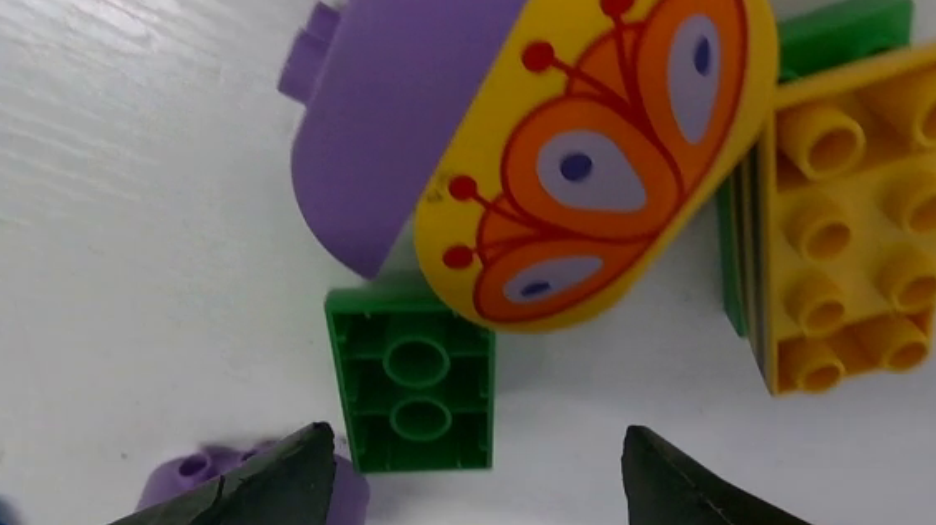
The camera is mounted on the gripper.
With x growing to the right, is centre_x minus the green lego seen at (867, 25)'s x less than zero?
yes
If something struck the green lego seen at (867, 25) on its right as seen in the photo, would the green lego seen at (867, 25) move toward the edge or the middle of the frame?
the middle
If the screen darkens row by row starting at the top, which of the green block seen at (413, 365) or the green lego seen at (867, 25) goes dark first?
the green lego
If the screen darkens row by row starting at the top, which of the green block seen at (413, 365) or the green lego seen at (867, 25) goes dark first?
the green lego
